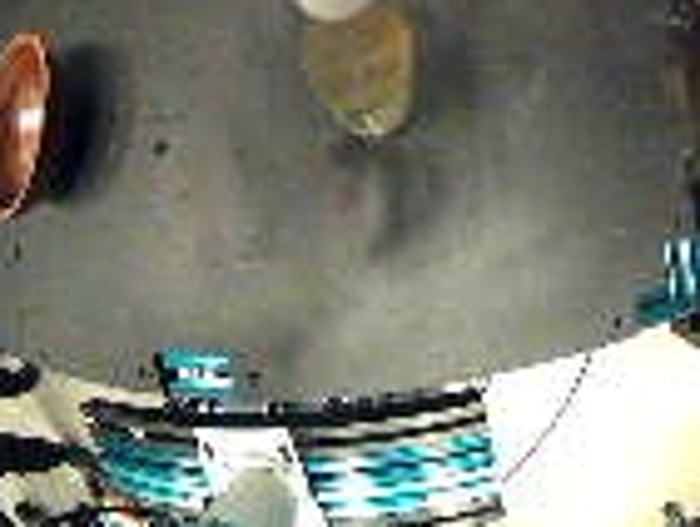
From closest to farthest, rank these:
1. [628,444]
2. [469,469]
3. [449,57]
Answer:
1. [449,57]
2. [469,469]
3. [628,444]

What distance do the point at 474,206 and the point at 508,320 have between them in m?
0.119

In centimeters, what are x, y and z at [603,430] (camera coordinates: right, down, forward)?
(84.7, 69.7, 122.7)

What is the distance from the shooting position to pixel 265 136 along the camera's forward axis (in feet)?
1.270

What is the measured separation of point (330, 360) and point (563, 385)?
1127mm

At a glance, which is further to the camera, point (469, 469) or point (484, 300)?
point (469, 469)

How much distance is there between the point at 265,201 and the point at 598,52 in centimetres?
39.5

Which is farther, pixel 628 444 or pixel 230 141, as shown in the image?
pixel 628 444

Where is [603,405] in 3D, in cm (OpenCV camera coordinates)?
(84.6, 58.9, 121.6)

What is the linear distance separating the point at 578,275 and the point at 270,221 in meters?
0.310

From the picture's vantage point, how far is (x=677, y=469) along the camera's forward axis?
1.205 meters

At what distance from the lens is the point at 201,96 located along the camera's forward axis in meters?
0.397

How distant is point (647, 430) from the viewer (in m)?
1.202

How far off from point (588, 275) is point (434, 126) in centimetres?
22.1

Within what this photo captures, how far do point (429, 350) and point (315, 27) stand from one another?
29.9 centimetres

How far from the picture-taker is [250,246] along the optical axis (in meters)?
0.398

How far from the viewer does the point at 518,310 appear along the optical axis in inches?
14.13

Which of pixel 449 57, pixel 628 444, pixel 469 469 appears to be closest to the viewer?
pixel 449 57

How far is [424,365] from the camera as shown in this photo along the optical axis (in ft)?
1.248

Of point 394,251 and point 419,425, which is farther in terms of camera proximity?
point 419,425

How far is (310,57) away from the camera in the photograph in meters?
0.215

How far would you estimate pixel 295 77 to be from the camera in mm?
376

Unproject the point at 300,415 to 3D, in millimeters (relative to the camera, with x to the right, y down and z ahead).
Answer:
(-78, 205, 553)
